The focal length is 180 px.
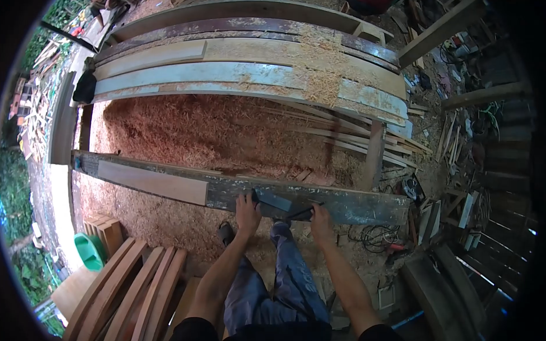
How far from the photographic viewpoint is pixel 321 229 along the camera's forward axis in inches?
20.03

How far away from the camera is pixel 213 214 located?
1.24 m

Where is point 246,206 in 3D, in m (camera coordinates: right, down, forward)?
(-0.080, 0.110, 0.542)

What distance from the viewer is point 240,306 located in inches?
17.75

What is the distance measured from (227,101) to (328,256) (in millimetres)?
890

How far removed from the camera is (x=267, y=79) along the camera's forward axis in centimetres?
61.4

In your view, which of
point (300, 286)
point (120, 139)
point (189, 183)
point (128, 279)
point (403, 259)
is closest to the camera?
point (300, 286)

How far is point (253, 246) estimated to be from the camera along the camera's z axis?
1179 millimetres

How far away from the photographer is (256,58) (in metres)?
0.60

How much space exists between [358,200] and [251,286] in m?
0.53

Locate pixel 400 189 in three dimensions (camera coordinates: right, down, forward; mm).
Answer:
(1017, 148, 1159)

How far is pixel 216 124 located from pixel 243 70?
1.319ft

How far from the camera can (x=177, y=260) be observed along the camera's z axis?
1.07m

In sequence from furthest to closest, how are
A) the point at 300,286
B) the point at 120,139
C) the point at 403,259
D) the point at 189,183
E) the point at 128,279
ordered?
the point at 403,259
the point at 120,139
the point at 128,279
the point at 189,183
the point at 300,286

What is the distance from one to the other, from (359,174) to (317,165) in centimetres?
37.6

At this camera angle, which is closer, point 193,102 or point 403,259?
point 193,102

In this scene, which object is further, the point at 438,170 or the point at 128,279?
the point at 438,170

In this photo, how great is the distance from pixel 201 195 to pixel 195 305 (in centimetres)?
40.3

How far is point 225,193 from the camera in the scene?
0.64m

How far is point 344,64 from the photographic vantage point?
60.5 centimetres

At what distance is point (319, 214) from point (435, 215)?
1370 mm

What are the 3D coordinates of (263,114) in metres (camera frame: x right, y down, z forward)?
(-0.054, -0.313, 0.963)

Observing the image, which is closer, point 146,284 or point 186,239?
point 146,284
